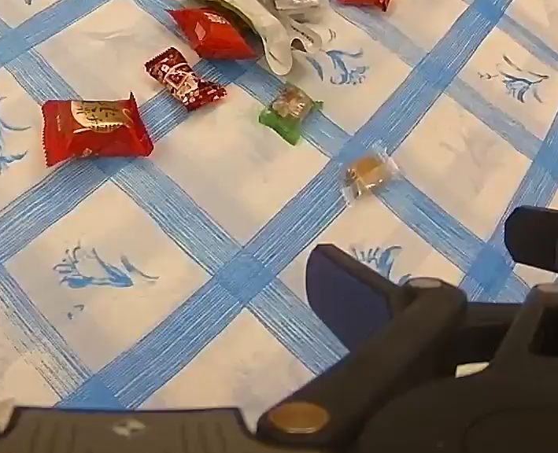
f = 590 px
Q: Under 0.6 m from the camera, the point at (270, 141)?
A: yes
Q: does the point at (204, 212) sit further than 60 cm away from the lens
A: no
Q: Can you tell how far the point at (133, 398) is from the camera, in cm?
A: around 30.8 cm
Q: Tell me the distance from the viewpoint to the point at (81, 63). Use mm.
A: around 389 mm
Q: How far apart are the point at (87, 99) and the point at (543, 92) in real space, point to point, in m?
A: around 0.371 m
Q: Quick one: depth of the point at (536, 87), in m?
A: around 0.462 m
